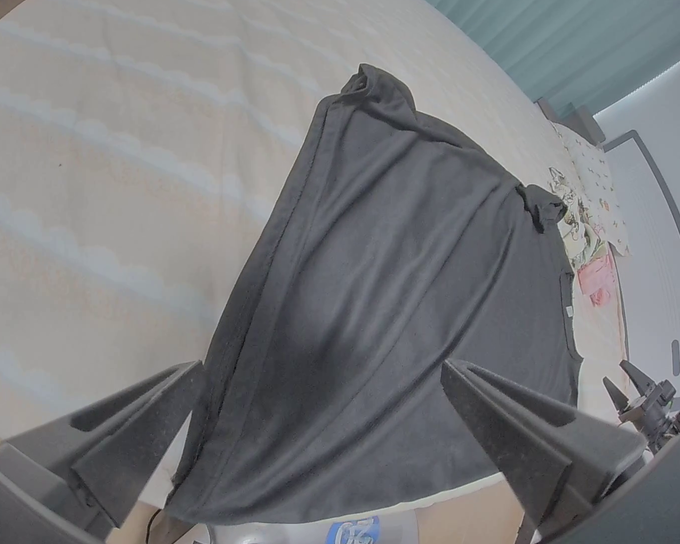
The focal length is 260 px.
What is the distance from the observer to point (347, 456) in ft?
0.50

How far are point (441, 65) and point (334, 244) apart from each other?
0.52 m

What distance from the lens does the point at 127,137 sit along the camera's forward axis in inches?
4.91

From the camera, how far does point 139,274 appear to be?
12.0cm

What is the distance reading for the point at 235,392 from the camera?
5.13 inches

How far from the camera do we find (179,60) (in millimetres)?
151

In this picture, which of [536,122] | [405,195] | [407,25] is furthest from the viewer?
[536,122]

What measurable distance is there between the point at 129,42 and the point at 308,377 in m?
0.31

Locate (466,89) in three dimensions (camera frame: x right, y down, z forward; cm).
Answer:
(28.1, -38.3, 44.5)

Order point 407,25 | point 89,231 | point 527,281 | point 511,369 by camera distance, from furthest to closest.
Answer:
point 407,25 > point 527,281 > point 511,369 > point 89,231

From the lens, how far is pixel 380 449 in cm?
16.7

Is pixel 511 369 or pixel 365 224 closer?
pixel 365 224

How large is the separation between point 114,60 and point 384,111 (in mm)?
266

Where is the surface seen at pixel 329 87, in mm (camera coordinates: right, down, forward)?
(-9, -191, 228)

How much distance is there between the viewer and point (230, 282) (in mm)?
146

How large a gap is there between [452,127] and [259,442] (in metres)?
0.41

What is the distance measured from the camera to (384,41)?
324 mm

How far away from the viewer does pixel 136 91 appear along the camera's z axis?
130mm

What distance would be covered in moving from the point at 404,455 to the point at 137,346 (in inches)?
7.65

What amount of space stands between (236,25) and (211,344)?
312 mm

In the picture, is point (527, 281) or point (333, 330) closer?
point (333, 330)

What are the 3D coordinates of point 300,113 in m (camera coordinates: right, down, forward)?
(-0.034, -0.140, 0.202)

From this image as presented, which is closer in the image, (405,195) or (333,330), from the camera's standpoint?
(333,330)
